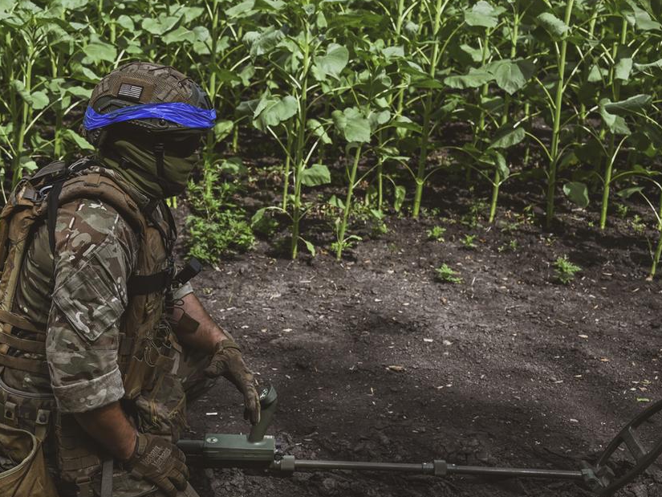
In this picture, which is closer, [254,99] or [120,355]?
[120,355]

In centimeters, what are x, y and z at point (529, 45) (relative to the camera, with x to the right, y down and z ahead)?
(120, -125, 624)

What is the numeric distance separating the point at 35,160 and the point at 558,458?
147 inches

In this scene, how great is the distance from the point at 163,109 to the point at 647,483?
237 cm

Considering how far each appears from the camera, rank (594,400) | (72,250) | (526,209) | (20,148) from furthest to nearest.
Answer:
(526,209) → (20,148) → (594,400) → (72,250)

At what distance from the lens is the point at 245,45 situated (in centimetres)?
637

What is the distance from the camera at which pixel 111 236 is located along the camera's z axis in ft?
9.04

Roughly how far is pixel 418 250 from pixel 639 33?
6.06ft

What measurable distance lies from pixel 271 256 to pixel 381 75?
1241 millimetres

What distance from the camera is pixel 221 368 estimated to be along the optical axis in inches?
134

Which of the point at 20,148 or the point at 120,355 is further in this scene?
the point at 20,148

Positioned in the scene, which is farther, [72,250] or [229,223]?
[229,223]

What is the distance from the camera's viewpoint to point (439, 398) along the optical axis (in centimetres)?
443

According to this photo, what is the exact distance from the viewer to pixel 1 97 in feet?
18.6

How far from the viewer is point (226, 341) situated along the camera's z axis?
135 inches

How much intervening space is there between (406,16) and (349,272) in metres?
1.73

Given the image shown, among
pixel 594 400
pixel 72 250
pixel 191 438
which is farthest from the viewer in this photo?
pixel 594 400

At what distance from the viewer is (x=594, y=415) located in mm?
4387

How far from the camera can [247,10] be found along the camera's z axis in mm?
5782

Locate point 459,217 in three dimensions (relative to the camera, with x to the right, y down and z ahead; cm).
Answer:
(82, -20, 655)

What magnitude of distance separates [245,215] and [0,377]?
11.4 feet

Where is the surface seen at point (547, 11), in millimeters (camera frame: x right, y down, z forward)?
(1270, -1403, 6039)

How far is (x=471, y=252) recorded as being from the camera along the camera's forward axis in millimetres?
6091
